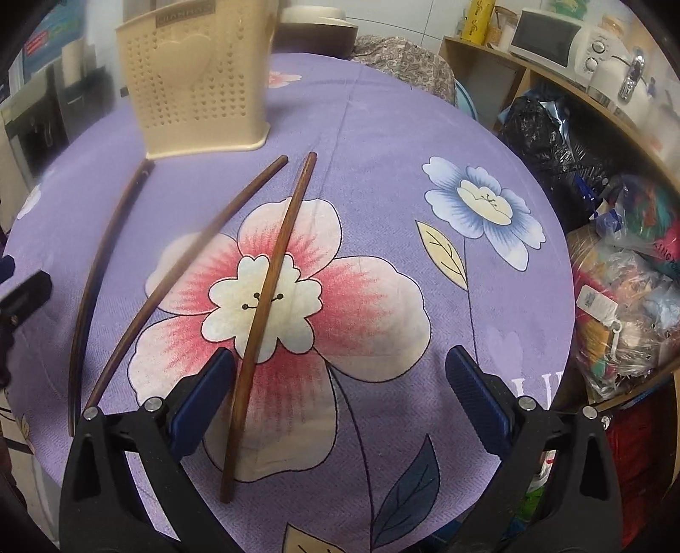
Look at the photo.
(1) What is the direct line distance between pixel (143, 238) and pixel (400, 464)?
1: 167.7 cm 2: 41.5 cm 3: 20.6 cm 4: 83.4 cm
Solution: 3
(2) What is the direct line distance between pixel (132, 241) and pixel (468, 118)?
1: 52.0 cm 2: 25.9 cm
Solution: 1
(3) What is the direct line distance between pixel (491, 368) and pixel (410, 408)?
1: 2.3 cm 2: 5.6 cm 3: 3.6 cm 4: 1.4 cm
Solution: 2
